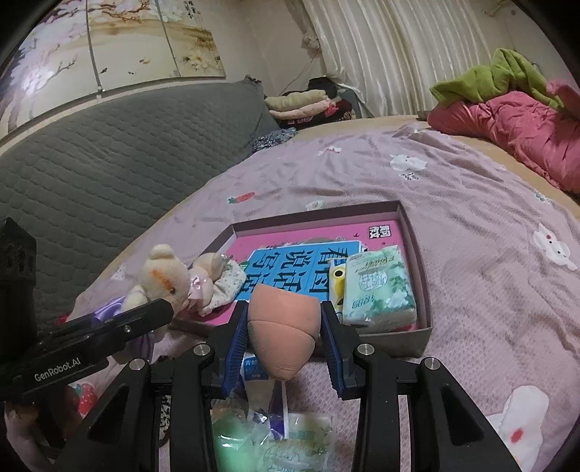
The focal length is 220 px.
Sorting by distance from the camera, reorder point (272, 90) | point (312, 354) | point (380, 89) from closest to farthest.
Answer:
point (312, 354) → point (380, 89) → point (272, 90)

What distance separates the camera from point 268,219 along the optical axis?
38.9 centimetres

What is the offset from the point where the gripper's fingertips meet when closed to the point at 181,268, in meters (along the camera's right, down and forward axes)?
(-0.082, -0.021, 0.030)

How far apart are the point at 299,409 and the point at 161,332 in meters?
0.12

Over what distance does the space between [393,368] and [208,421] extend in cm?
6.4

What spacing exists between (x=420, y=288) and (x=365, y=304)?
65 millimetres

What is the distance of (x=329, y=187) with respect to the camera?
1.505ft

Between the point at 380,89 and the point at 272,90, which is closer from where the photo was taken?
the point at 380,89

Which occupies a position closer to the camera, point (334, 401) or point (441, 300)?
point (334, 401)

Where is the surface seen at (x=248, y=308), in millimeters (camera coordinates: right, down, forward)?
(-19, 30, 109)

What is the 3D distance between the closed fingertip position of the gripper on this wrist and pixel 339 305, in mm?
81

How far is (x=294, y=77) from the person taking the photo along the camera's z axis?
2.12 metres

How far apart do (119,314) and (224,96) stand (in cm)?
146.4

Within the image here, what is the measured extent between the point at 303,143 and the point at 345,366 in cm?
100.1

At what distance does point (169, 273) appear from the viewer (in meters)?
0.15

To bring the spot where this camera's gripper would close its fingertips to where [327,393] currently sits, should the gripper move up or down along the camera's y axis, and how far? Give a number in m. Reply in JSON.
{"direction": "down", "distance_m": 0.073}

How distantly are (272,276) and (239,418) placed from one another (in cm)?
18.5

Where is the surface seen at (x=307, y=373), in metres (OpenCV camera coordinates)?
(0.018, 0.101, 0.162)

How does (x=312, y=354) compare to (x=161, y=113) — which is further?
(x=161, y=113)

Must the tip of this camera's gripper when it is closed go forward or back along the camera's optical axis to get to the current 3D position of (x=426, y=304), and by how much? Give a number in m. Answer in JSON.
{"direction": "forward", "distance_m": 0.020}

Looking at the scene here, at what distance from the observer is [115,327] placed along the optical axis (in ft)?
0.33

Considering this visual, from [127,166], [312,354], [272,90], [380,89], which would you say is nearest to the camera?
[312,354]

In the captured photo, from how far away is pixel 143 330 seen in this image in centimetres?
11.8

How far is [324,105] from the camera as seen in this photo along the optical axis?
4.964 feet

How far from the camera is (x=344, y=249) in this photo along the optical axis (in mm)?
288

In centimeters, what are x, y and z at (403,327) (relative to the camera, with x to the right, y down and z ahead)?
(8.6, 5.8, 14.2)

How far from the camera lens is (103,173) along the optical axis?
52.5cm
